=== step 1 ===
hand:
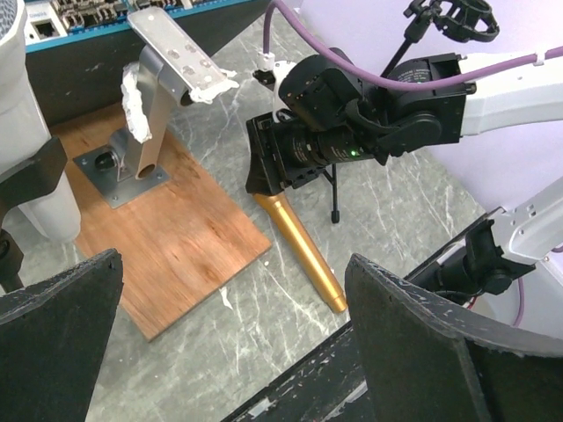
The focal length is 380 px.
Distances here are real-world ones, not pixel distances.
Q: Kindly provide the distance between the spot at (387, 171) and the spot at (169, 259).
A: 19 in
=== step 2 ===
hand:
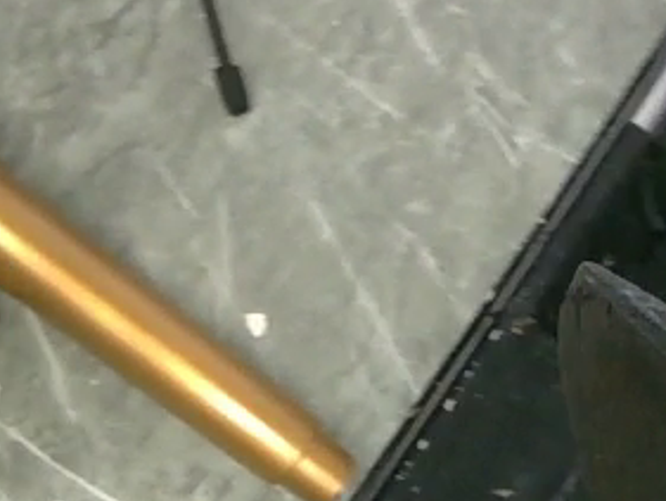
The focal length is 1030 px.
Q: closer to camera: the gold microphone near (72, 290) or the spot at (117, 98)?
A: the gold microphone near (72, 290)
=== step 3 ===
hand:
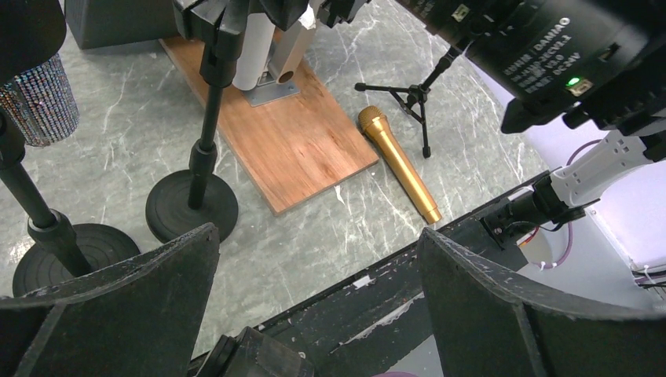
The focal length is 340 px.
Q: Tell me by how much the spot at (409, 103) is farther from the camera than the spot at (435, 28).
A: 20 in
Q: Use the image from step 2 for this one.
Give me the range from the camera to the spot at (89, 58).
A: 17 in
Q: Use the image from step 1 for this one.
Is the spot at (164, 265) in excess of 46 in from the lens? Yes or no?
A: no
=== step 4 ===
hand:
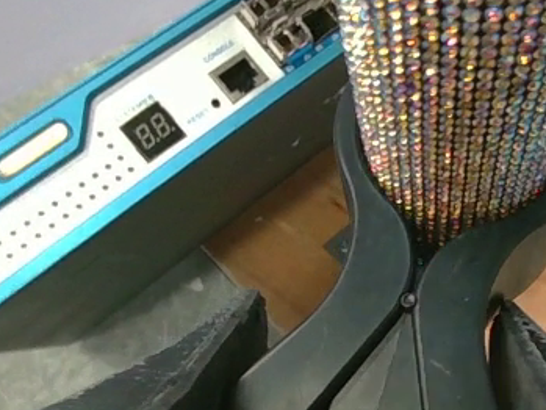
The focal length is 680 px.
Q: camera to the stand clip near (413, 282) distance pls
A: 5 in
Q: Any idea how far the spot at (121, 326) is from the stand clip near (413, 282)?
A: 17 in
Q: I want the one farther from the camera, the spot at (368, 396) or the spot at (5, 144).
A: the spot at (5, 144)
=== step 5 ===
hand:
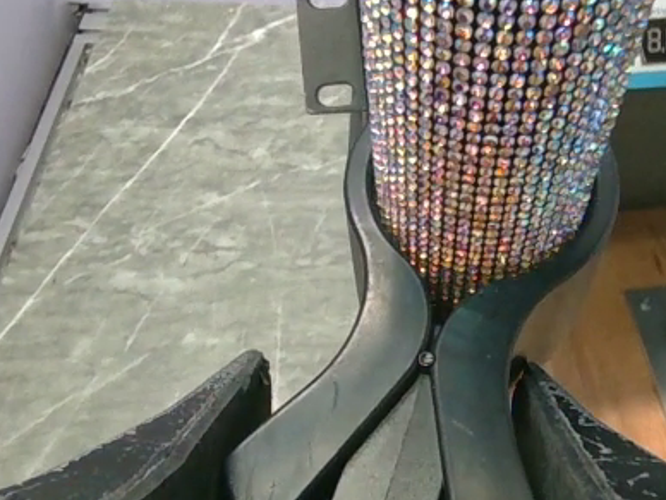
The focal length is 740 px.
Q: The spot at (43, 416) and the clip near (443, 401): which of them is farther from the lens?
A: the spot at (43, 416)
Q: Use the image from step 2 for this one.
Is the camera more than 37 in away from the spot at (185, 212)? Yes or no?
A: no
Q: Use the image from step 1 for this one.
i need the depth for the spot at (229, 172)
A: 25 in
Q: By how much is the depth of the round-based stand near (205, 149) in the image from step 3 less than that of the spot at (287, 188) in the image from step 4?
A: 8 in
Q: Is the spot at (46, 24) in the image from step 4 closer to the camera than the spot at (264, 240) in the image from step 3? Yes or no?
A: no
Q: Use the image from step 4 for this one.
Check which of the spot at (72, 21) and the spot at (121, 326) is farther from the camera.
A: the spot at (72, 21)
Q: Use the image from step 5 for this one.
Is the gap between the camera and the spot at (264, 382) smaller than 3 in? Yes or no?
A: no
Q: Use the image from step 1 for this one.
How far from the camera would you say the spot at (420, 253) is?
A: 27 in
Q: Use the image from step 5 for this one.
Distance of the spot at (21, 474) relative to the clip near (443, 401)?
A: 16 in
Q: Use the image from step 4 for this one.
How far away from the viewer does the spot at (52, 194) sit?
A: 9 in
